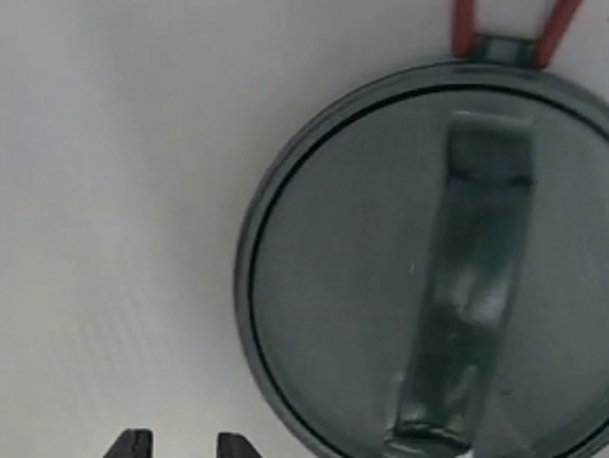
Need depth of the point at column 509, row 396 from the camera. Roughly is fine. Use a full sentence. From the look of it, the point at column 509, row 396 is 281 millimetres from the camera.
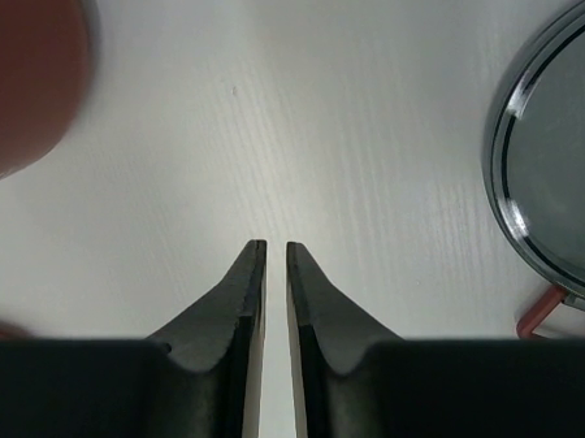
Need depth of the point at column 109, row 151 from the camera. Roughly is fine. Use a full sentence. From the look of it, the point at column 109, row 151 is 273 millimetres from the camera.
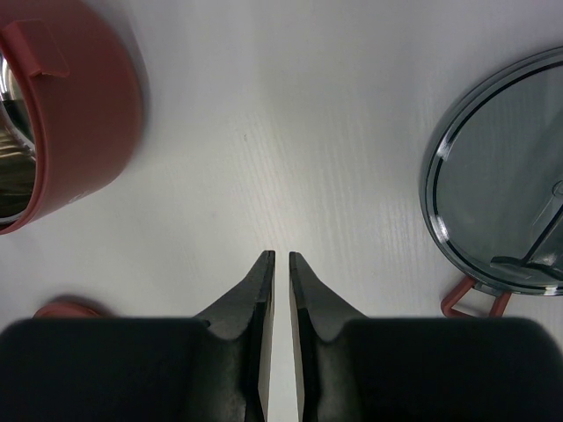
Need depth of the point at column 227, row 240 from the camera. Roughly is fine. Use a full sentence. From the look of it, the point at column 227, row 240 is 271 millimetres from the camera.
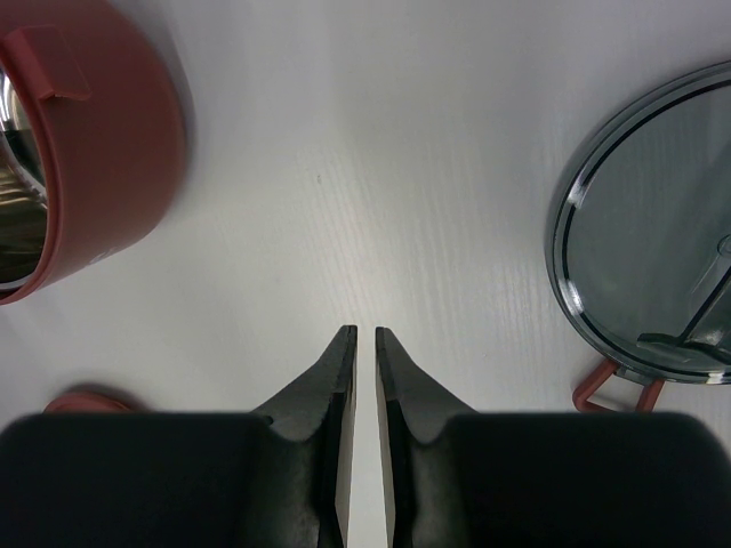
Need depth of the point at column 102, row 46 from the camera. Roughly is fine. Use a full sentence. From the look of it, the point at column 102, row 46 is 184 millimetres from the camera.
